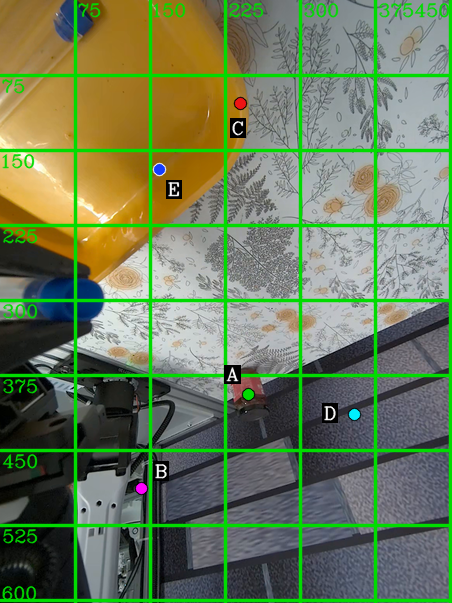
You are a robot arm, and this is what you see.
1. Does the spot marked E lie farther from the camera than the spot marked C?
Yes.
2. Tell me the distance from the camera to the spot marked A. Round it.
48 cm.
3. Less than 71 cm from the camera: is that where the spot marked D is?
Yes.
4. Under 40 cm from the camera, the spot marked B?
No.
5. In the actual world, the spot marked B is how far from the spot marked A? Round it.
46 cm.
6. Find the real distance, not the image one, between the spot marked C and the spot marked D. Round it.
54 cm.
